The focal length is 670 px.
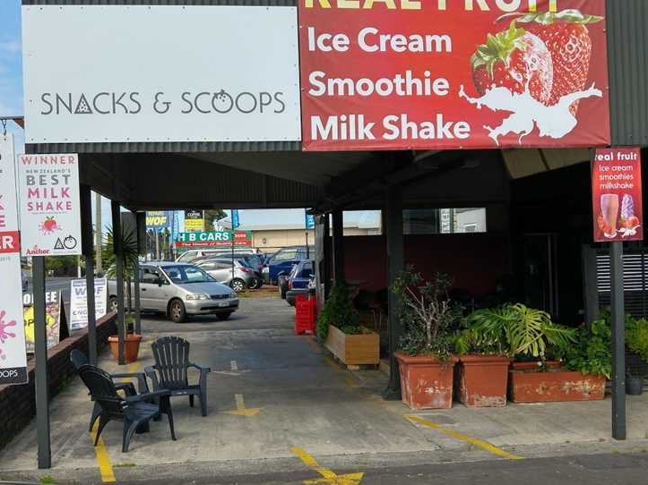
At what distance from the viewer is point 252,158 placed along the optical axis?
379 inches

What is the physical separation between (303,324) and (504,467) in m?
9.71

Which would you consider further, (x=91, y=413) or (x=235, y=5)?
(x=91, y=413)

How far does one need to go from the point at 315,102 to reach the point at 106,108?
2050 millimetres

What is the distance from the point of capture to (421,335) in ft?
27.3

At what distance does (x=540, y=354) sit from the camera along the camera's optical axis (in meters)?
8.42

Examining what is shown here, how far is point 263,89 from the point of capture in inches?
261

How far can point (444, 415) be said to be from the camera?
788 centimetres

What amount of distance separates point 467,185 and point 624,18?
7.87m

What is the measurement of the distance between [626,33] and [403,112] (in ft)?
8.60

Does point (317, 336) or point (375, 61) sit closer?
point (375, 61)

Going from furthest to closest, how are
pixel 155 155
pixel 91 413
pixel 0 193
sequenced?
1. pixel 155 155
2. pixel 91 413
3. pixel 0 193

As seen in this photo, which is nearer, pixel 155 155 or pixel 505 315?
pixel 505 315

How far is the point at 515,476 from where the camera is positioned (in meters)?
5.92

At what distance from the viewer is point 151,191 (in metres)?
13.4

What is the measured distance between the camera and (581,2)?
23.5 ft

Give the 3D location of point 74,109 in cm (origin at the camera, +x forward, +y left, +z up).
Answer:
(635, 239, 128)

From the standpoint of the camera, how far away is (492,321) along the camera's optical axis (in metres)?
8.47

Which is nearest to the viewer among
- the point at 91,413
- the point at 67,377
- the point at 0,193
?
the point at 0,193

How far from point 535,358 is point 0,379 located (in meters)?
6.22

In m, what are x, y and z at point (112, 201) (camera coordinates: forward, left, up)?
(12.36, 3.94, 0.76)

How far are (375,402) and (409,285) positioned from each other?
5.14 ft

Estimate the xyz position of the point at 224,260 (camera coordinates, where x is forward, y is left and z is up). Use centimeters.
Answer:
(3239, 484, -89)
